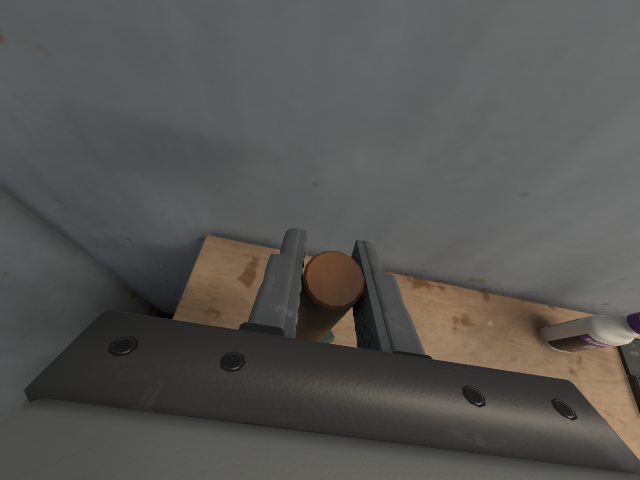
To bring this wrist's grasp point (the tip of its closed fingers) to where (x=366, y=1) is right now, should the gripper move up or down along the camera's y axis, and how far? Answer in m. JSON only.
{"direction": "up", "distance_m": 0.164}

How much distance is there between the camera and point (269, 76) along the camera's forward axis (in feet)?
0.800

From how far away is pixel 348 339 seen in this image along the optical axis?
18.25 inches

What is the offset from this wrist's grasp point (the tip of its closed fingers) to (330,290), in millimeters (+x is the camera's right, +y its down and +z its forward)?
(0, 13, -44)

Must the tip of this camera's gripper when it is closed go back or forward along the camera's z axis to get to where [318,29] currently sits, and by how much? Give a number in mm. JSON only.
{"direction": "forward", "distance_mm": 55}

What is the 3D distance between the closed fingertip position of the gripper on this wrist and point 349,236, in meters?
0.302

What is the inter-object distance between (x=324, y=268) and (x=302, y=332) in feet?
0.195

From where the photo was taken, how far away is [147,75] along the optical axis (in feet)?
0.854

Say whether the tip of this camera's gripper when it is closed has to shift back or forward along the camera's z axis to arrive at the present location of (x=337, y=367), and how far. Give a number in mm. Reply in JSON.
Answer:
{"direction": "back", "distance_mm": 93}

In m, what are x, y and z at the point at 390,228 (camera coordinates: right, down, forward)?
(0.103, -0.017, 0.414)

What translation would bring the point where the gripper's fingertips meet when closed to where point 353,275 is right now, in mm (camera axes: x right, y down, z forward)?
(9, 8, -39)

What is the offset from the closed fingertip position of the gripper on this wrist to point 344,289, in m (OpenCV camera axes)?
(0.005, 0.013, -0.043)

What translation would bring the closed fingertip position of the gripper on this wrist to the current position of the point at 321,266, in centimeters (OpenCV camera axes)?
(-0.4, 0.5, -4.0)

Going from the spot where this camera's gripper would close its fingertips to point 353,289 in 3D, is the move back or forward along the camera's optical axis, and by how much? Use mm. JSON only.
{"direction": "back", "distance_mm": 42}

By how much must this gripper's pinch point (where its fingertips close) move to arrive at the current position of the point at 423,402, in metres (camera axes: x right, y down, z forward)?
(0.016, 0.026, -0.096)

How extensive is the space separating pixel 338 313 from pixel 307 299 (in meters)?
0.013

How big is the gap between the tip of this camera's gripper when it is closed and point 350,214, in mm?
253

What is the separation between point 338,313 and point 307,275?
20 millimetres

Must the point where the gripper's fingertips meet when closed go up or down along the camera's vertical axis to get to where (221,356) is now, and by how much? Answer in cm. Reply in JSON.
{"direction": "down", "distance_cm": 1.7}

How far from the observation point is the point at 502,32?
0.632 feet
